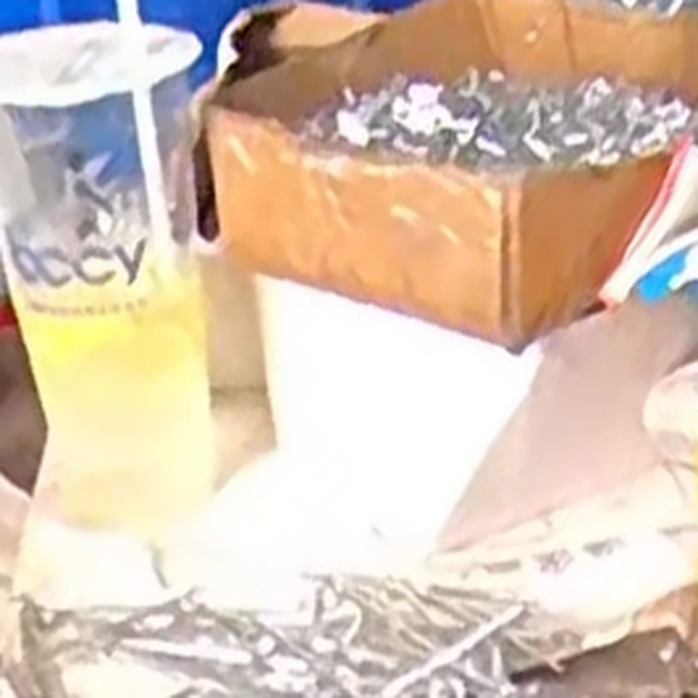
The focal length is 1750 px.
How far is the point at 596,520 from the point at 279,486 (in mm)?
151

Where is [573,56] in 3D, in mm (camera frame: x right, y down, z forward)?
(93, -122, 721)

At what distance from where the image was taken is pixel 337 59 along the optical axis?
2.308 ft

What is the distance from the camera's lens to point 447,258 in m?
0.569

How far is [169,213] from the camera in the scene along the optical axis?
65.9cm

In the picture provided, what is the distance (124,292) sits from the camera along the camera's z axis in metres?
0.639

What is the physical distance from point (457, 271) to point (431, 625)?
0.117 metres

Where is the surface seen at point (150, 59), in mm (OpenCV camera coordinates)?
(-69, -101, 619)

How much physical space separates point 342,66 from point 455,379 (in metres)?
0.142

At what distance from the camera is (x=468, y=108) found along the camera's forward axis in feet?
2.333

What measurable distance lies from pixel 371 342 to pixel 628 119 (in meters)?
0.133

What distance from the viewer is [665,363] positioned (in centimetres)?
61.9

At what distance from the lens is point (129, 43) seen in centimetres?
63.3

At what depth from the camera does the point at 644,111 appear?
0.676 m

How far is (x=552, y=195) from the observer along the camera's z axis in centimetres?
54.6

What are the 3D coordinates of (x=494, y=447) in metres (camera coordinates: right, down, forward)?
(0.052, 0.035, 0.622)
